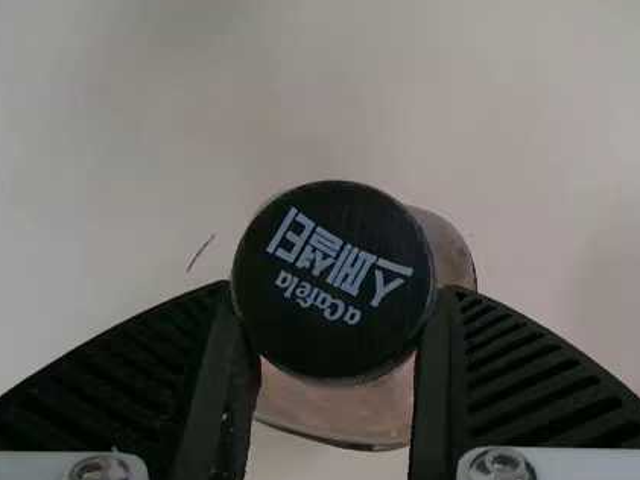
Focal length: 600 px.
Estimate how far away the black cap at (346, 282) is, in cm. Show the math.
Actual span ~ 3.8 cm
Opposite edges: (232, 266), (434, 295)
Span in pixels = sqrt((434 - 232)**2 + (295 - 266)**2) = 204 px
Distance from the camera = focal length * actual span / span in pixels = 600 * 3.8 / 204 = 11.2 cm
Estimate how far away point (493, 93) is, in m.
0.324
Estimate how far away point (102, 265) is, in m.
0.291
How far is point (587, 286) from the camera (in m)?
0.294
